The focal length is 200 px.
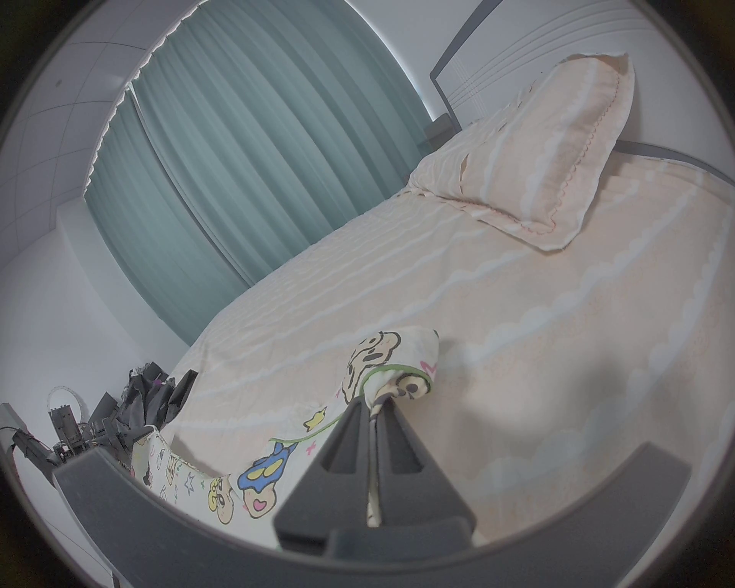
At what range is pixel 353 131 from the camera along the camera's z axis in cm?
100.7

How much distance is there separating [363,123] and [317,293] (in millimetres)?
1211

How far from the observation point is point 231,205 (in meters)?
1.18

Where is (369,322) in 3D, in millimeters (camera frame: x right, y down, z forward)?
(3, 30, 214)

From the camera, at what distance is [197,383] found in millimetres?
384

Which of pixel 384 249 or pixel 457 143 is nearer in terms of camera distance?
pixel 384 249

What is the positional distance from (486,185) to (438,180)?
20.6 cm

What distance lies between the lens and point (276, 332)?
0.34 metres

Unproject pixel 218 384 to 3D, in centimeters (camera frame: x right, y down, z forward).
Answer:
(-29.0, 17.5, 31.0)

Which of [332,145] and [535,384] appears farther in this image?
[332,145]

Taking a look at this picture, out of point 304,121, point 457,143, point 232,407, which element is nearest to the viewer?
point 232,407

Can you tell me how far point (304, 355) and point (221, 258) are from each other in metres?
1.62

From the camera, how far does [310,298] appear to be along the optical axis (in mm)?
384

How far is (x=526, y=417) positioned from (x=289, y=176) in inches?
57.12

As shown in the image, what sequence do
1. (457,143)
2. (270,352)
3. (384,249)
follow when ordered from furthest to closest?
(457,143)
(384,249)
(270,352)

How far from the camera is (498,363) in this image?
0.345 feet

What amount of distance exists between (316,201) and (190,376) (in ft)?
3.82

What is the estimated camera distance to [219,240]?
51.02 inches

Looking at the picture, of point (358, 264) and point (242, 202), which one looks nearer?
point (358, 264)

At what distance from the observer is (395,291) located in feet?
0.77

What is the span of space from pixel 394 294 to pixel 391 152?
125.9 cm

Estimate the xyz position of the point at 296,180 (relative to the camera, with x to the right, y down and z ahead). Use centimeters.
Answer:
(-45.6, -73.5, 113.3)

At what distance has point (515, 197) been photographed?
189 mm
